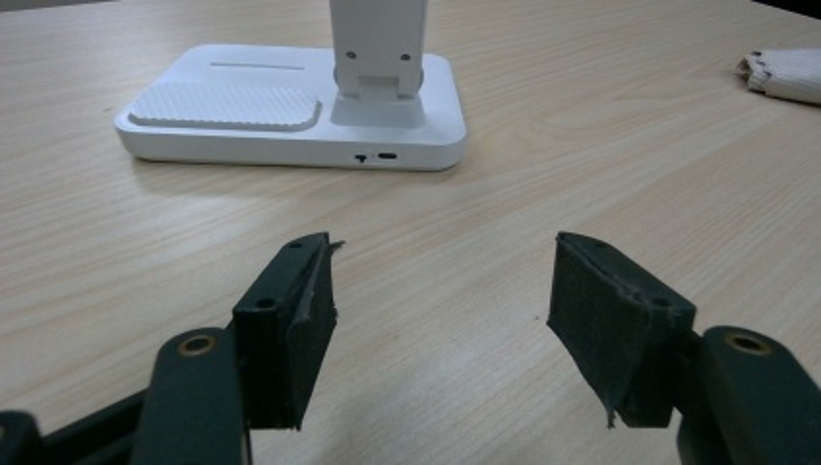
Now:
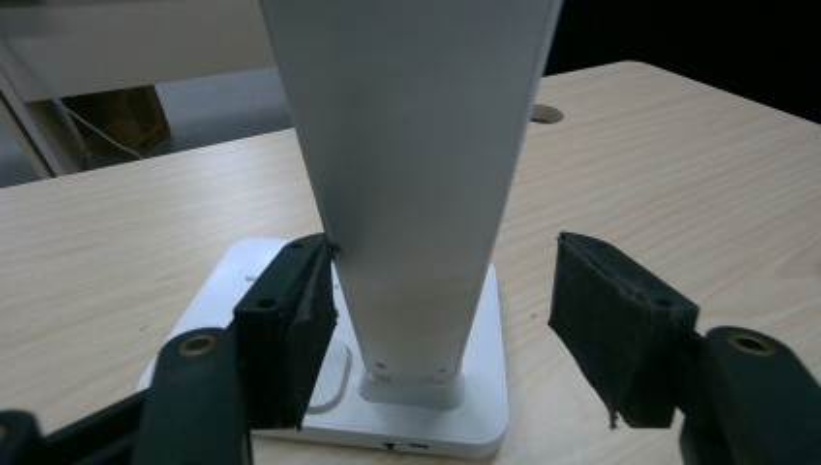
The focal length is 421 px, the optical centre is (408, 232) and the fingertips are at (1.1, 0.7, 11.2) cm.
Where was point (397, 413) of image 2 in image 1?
[366, 131]
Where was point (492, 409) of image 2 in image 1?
[451, 127]
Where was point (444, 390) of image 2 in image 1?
[408, 107]
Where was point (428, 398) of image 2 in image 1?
[394, 117]
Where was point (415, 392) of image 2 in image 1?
[382, 109]
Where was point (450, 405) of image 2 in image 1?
[413, 125]
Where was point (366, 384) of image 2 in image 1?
[337, 107]
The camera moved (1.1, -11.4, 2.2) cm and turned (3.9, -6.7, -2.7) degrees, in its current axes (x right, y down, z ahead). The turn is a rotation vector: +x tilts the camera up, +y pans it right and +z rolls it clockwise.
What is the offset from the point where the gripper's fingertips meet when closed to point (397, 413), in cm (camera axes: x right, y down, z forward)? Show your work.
Match in image 1: (366, 131)
Lens distortion: small
With the camera's turn undone = (366, 131) rotated by (-3.9, 6.7, 2.7) degrees = (420, 161)
Parallax in y = 161 - 413 = -252 px
Pixels from centre = 161 - 232 = -71 px
Depth = (focal length × move down - pixels from centre × move ahead) / parallax = (421 × (-11.4) - (-71) × 2.2) / (-252) = (-4799.4 - (-156.2)) / (-252) = -4643.2 / (-252) = 18.4 cm
Right of the camera = (x - centre x) × depth / focal length = (397 - 408) × 18.4 / 421 = -0.5 cm
Down from the camera = (y - centre y) × depth / focal length = (413 - 232) × 18.4 / 421 = 7.9 cm
From the fingertips = (right, down, depth) - fingertips = (-0.5, 7.9, 18.4) - (1.1, 0.7, 11.2) = (-1.6, 7.2, 7.2) cm
Between the fingers? no
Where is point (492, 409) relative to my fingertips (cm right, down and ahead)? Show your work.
Match in image 1: (451, 127)
Lens distortion: small
With the camera's turn undone = (451, 127) rotated by (-3.9, 6.7, 2.7) degrees = (505, 159)
Parallax in y = 159 - 409 = -250 px
Pixels from centre = 159 - 232 = -73 px
Depth = (focal length × move down - pixels from centre × move ahead) / parallax = (421 × (-11.4) - (-73) × 2.2) / (-250) = (-4799.4 - (-160.6)) / (-250) = -4638.8 / (-250) = 18.6 cm
Right of the camera = (x - centre x) × depth / focal length = (492 - 408) × 18.6 / 421 = 3.7 cm
Down from the camera = (y - centre y) × depth / focal length = (409 - 232) × 18.6 / 421 = 7.8 cm
From the fingertips = (right, down, depth) - fingertips = (3.7, 7.8, 18.6) - (1.1, 0.7, 11.2) = (2.6, 7.1, 7.4) cm
Between the fingers? no
